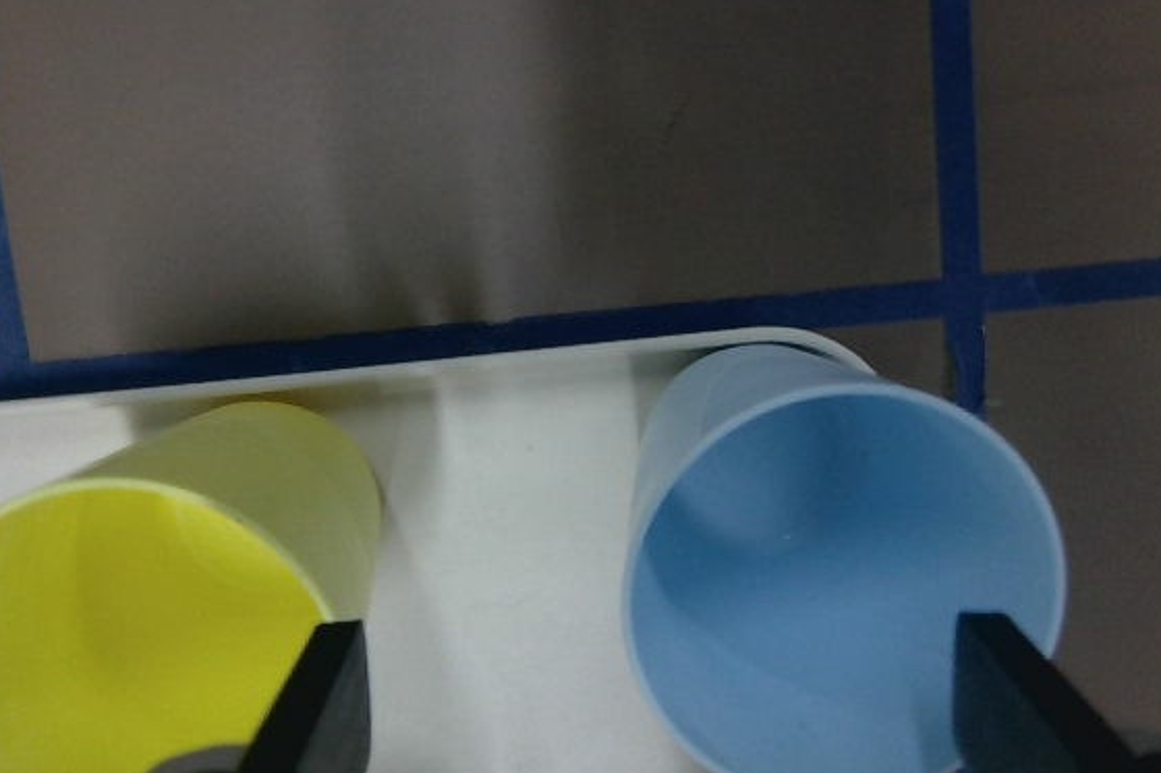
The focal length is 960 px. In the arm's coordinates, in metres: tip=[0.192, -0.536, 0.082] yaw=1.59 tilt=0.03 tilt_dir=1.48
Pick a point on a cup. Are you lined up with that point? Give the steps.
Cup: pixel (844, 589)
Spot straight below the gripper: (648, 607)
Offset right in the picture ≈ 0.049 m
Offset up in the picture ≈ -0.017 m
Picture right, in the arm's axes = (cos(yaw), sin(yaw)) = (cos(1.59), sin(1.59)) = (-0.019, 1.000)
Picture up, in the arm's axes = (-sin(yaw), cos(yaw)) = (-1.000, -0.019)
Move = offset right * picture right + offset up * picture up = 0.049 * (-0.019, 1.000) + (-0.017) * (-1.000, -0.019) = (0.016, 0.049) m
Target = tip + move = (0.192, -0.536) + (0.016, 0.049) = (0.208, -0.487) m
Length of the move = sqrt(0.016^2 + 0.049^2) = 0.052 m
Lined up (within 0.02 m)? 0.052 >= 0.02, so no
